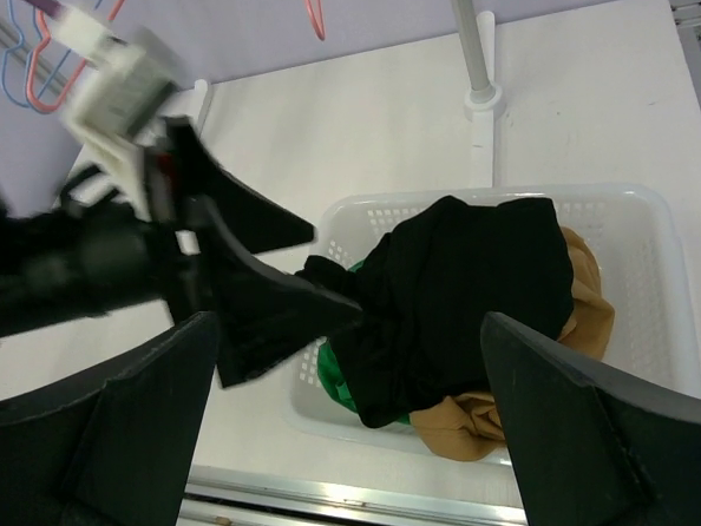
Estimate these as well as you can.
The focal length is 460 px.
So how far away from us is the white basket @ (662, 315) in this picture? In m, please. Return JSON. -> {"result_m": 0.384}
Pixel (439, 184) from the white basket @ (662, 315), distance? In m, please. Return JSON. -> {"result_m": 0.325}
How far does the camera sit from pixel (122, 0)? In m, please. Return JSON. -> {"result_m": 0.775}
